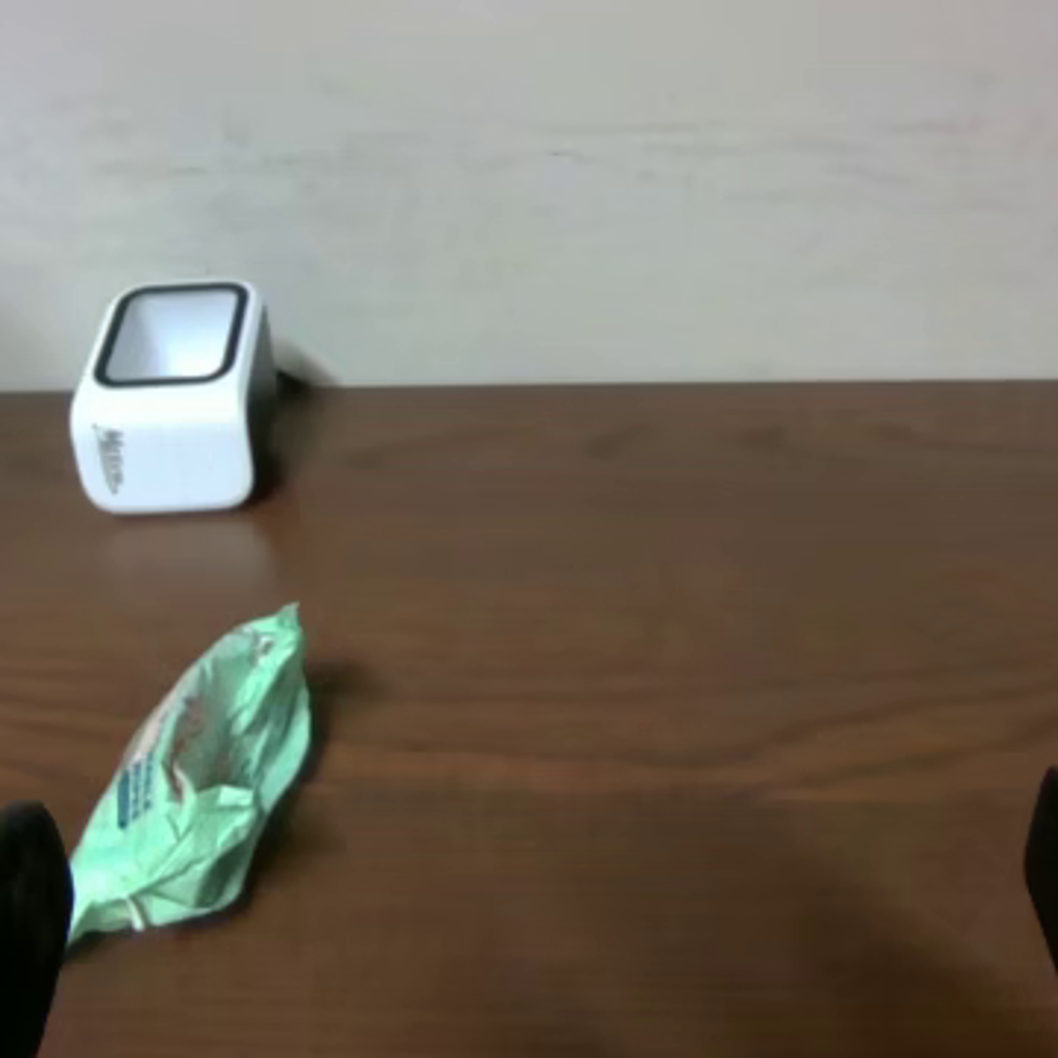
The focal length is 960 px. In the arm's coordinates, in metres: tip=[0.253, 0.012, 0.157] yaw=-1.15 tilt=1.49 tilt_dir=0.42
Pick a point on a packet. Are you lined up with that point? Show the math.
Packet: pixel (218, 747)
Where the gripper would land if lowered straight down: below the picture
Gap right in the picture ≈ -0.100 m
Gap up in the picture ≈ 0.154 m
Picture right, in the arm's axes = (cos(yaw), sin(yaw)) = (cos(-1.15), sin(-1.15)) = (0.408, -0.913)
Picture up, in the arm's axes = (-sin(yaw), cos(yaw)) = (0.913, 0.408)
Move = gap right × picture right + gap up × picture up = -0.100 × (0.408, -0.913) + 0.154 × (0.913, 0.408) = (0.100, 0.154) m
New position = tip + move = (0.253, 0.012) + (0.100, 0.154) = (0.353, 0.166) m
Length of the move = √(0.100² + 0.154²) = 0.184 m
Lined up (within 0.02 m)? 0.184 ≥ 0.02, so no
